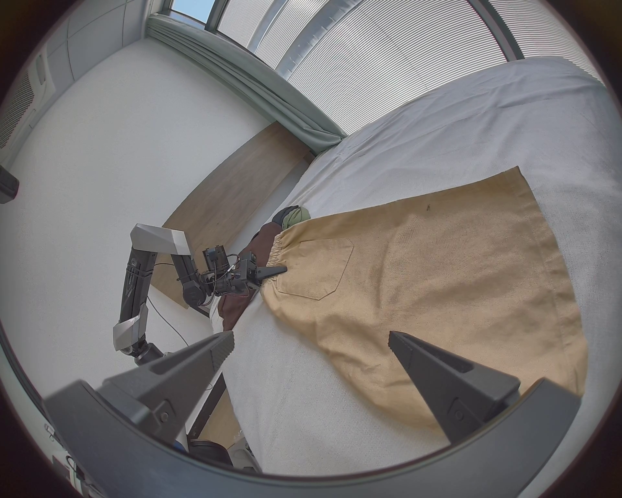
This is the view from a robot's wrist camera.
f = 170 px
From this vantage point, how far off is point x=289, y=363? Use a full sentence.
Point x=289, y=363 has a depth from the camera of 22.8 centimeters.
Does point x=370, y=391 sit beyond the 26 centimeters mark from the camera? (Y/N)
N
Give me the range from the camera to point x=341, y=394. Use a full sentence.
From the viewpoint of this photo, point x=341, y=394 is 14.8 centimeters away.
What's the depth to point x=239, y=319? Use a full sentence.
From the lens, point x=239, y=319 is about 46.6 centimeters away.
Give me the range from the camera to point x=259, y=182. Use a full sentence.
From where the picture was taken, point x=259, y=182 is about 109.4 centimeters away.
